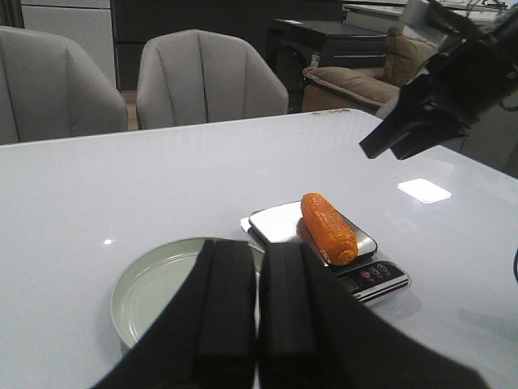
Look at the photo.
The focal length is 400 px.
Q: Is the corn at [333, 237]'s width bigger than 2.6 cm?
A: Yes
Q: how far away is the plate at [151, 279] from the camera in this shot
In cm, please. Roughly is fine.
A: 47
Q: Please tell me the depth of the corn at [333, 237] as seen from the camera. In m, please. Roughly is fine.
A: 0.47
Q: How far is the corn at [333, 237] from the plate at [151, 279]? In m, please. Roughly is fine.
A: 0.22
